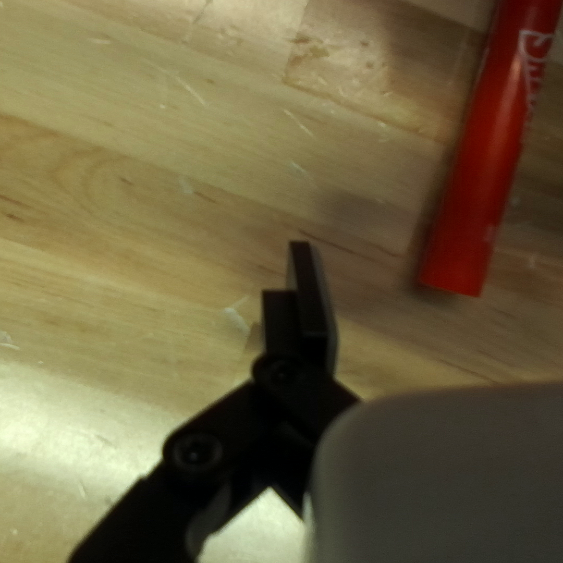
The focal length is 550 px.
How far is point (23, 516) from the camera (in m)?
0.175
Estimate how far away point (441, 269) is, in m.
0.165
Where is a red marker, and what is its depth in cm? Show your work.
Pixel: (487, 167)
Endpoints: (461, 134), (521, 151)
Span in pixels = sqrt((521 - 461)^2 + (151 - 134)^2) = 62 px
True span: about 1.8 cm
Distance = focal length * true span / span in pixels = 550 * 1.8 / 62 = 16.0 cm
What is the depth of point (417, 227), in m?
0.173
